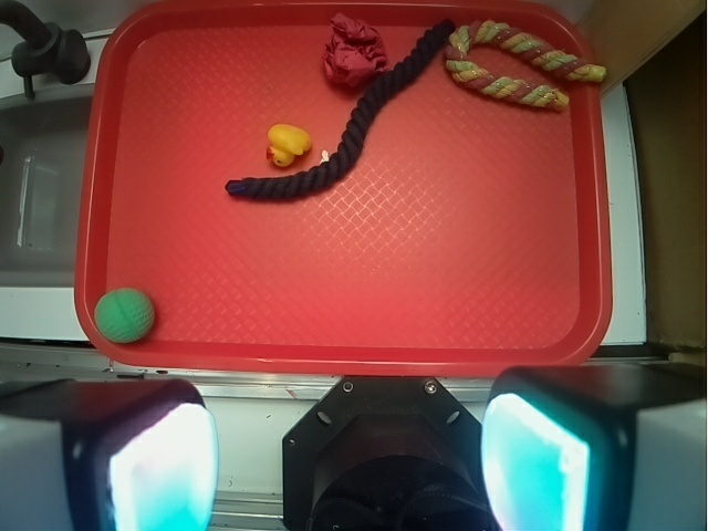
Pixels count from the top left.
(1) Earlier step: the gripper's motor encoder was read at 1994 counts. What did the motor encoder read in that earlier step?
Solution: 1994 counts
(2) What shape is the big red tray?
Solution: It is a rectangle with rounded corners.
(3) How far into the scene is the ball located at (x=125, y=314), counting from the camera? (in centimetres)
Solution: 27.1 centimeters
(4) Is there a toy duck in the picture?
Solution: Yes, there is a small yellow toy duck.
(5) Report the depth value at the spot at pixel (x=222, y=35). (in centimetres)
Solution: 31.4 centimeters
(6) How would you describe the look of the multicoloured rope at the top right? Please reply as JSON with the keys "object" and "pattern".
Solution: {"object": "multicoloured rope", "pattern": "twisted strands in spiralling stripes"}
